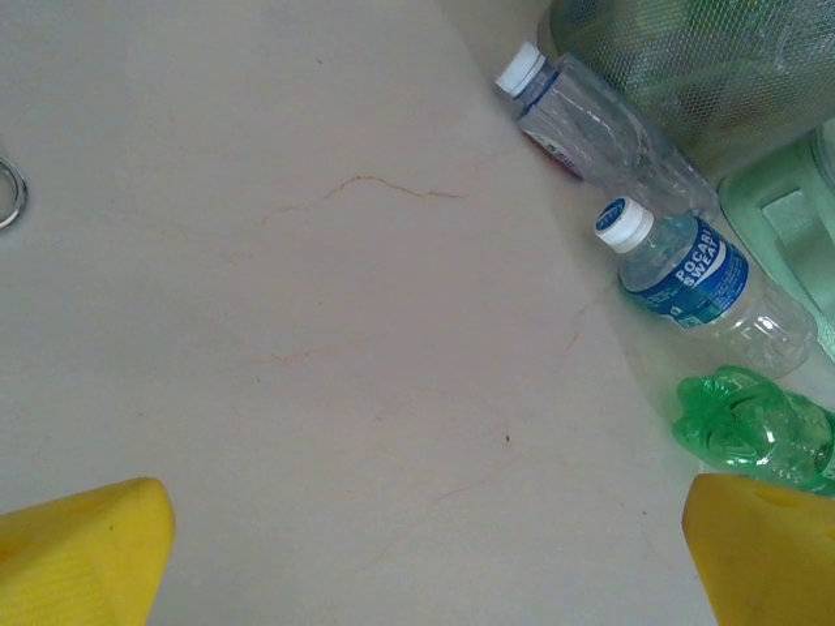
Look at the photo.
Estimate the blue-labelled bottle near column 683, row 270's real width, not how big it looks in the image. 0.057 m
Okay, and how long is the blue-labelled bottle near column 683, row 270? I make the blue-labelled bottle near column 683, row 270 about 0.159 m.
Estimate how far from the lens the green bottle near column 746, row 427 is. That's 0.276 m.
How much is the distance from the blue-labelled bottle near column 683, row 270 to the green bottle near column 746, row 427? approx 0.094 m
